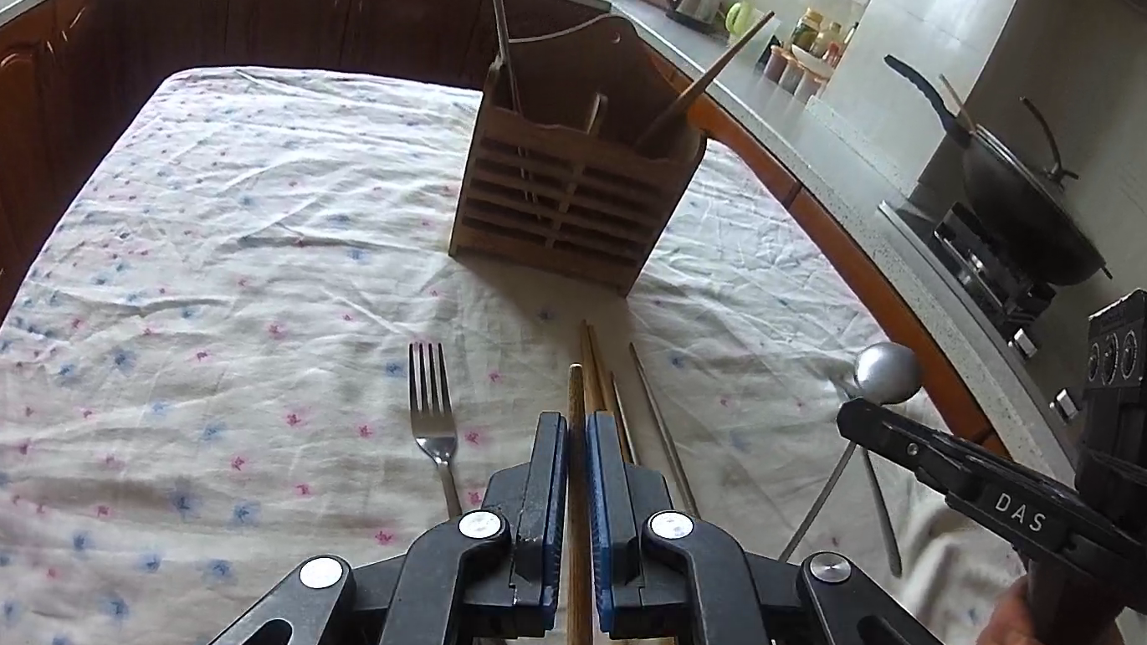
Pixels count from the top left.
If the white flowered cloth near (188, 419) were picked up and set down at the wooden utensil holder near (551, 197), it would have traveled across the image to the right.
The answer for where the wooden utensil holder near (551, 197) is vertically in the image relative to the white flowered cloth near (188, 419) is up.
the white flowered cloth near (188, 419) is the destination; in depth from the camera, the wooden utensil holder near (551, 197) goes closer
